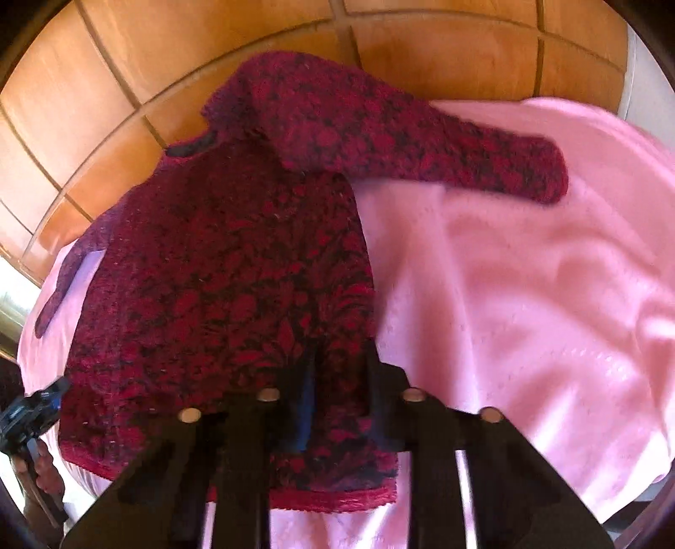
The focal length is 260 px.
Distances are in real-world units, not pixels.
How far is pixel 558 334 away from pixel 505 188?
0.125 metres

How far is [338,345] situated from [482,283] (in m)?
0.099

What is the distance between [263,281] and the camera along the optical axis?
15.4 cm

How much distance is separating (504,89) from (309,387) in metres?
0.620

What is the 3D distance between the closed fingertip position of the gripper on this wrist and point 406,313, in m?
0.046

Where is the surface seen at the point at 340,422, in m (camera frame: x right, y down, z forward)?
(0.001, 0.057, 0.097)

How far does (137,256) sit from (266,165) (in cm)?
14.5

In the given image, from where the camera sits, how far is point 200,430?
0.199 ft

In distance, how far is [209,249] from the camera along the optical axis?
0.570ft

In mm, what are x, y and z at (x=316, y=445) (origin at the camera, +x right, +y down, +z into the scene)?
(-9, 67, 93)

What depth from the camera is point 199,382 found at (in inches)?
4.83

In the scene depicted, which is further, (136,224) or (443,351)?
(136,224)

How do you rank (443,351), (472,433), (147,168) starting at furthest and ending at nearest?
1. (147,168)
2. (443,351)
3. (472,433)

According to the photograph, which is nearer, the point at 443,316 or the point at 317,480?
the point at 317,480

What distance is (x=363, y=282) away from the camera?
13.8 cm

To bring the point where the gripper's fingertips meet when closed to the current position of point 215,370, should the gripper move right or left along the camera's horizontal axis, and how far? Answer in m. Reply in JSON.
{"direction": "left", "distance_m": 0.068}

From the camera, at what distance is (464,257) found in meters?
0.156

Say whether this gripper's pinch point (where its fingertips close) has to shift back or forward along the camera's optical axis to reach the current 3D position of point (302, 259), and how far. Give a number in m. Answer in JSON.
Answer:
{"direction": "forward", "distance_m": 0.030}

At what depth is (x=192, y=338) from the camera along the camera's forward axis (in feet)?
0.454

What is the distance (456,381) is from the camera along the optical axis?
0.123 meters

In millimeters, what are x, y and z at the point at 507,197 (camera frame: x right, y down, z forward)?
(139, -71, 173)

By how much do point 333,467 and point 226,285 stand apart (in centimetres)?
12.2

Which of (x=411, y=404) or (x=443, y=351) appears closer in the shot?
(x=411, y=404)

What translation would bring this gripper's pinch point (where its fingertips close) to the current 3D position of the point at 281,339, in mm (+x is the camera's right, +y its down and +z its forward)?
(-31, -8, 3)

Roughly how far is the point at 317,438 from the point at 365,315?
0.062 metres

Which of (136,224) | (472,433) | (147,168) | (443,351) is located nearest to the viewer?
(472,433)

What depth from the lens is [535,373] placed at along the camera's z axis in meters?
0.115
